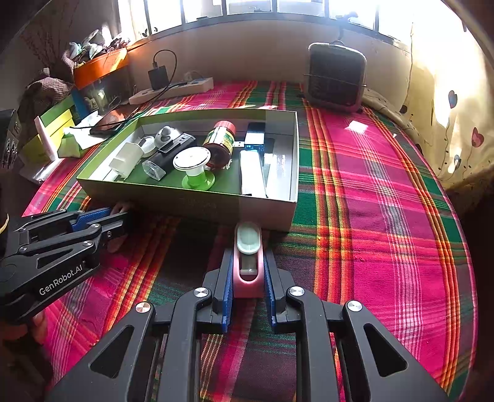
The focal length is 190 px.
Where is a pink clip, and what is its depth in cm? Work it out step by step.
Position in the image: (244, 289)
Endpoints: (233, 260), (263, 259)
Size in the image = √((263 - 233)² + (260 - 259)²) = 30 px
True size ≈ 1.7 cm
Distance from the camera = focal length × true size / size in the image = 190 × 1.7 / 30 = 10.8 cm
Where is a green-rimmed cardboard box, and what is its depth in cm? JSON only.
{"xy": [222, 204], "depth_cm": 13.4}
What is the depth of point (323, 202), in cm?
16.2
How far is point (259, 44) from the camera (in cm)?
37.7
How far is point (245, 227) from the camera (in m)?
0.12
